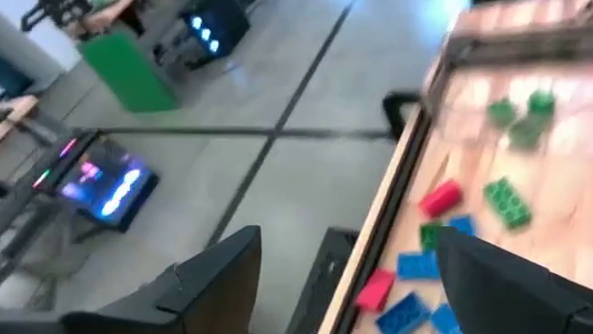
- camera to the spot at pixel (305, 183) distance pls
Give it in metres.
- It's 1.925 m away.
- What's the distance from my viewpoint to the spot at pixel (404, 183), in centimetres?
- About 54.5 cm.
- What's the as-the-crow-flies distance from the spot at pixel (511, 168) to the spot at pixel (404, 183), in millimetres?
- approx 151 mm
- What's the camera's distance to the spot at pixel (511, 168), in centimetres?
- The depth is 48.3 cm.
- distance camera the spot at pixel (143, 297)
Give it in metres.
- Depth: 0.065 m.
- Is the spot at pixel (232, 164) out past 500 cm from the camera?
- no
